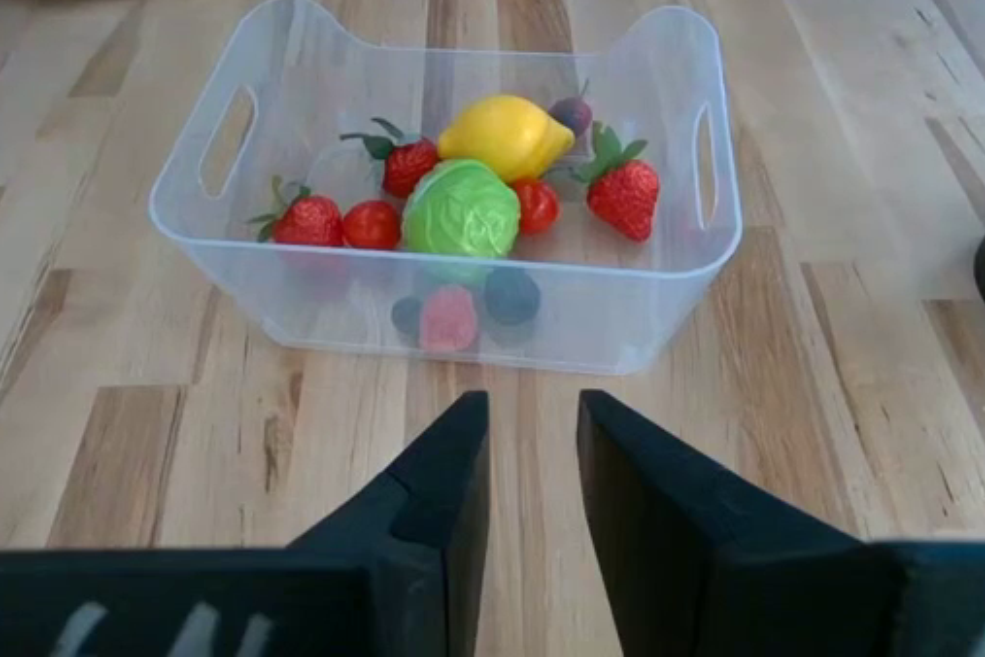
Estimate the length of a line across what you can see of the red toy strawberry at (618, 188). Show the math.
Actual size ≈ 4.0 cm
Edge pixels: (608, 221), (634, 143)
Size in the image = √((634 − 608)² + (221 − 143)²) = 82 px
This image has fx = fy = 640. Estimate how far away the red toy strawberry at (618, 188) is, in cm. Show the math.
Distance from the camera = focal length × actual size ÷ size in the image = 640 × 4.0 ÷ 82 = 31.2 cm
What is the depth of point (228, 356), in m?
0.27
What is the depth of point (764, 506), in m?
0.07
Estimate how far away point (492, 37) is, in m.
0.39
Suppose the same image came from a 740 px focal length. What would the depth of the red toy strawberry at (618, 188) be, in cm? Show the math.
Distance from the camera = focal length × actual size ÷ size in the image = 740 × 4.0 ÷ 82 = 36.1 cm
